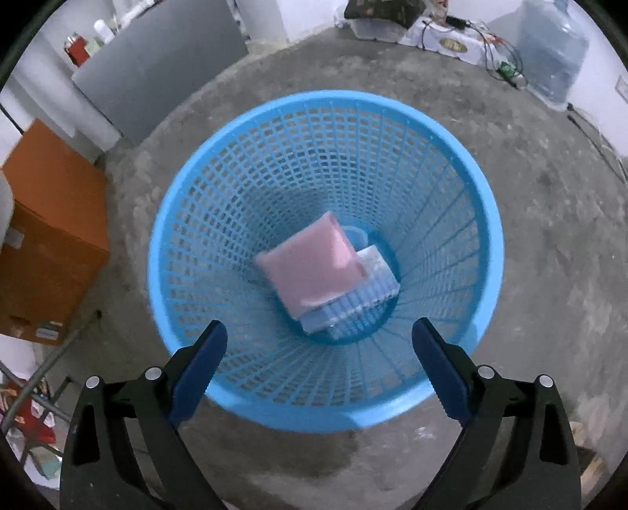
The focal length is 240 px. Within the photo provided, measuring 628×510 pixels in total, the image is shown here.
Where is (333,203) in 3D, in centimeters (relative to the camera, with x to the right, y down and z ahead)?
(1.7, -7.1, 28.8)

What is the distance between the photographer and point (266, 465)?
0.947 feet

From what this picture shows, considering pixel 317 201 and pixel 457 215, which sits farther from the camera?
pixel 317 201

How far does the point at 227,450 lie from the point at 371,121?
0.51 meters

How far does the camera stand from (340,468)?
27.7 cm

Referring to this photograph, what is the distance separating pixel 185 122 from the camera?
1.832ft

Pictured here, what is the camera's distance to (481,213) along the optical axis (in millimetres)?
144

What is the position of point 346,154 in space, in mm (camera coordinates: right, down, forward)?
(27, -109, 230)

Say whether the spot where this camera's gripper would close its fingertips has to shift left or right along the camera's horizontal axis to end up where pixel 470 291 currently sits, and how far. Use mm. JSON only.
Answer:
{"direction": "right", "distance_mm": 103}

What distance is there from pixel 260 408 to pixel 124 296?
0.51 m

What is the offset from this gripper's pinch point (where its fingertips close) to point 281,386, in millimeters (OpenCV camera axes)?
(-26, 45, 14)

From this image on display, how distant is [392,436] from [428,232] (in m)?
0.30

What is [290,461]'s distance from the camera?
0.29 meters

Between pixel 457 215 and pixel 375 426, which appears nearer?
pixel 457 215

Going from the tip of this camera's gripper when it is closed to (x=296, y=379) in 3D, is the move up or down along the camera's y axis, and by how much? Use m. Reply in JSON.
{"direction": "down", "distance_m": 0.050}

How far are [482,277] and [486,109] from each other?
1.961 feet

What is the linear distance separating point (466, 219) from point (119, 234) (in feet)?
2.32

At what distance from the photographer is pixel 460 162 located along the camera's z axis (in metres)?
0.15

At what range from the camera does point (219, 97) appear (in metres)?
0.57

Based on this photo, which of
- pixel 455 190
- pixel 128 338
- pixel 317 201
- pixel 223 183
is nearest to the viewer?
pixel 455 190

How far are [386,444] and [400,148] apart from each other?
1.279 ft

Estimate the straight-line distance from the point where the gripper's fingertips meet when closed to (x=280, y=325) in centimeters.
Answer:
12.4

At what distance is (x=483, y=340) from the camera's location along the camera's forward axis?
301mm

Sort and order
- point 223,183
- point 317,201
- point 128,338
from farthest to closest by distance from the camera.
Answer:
point 128,338
point 317,201
point 223,183

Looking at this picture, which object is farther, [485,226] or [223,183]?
[223,183]

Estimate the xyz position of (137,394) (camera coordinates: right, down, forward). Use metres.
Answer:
(-0.056, 0.041, 0.051)

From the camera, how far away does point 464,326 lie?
0.13 metres
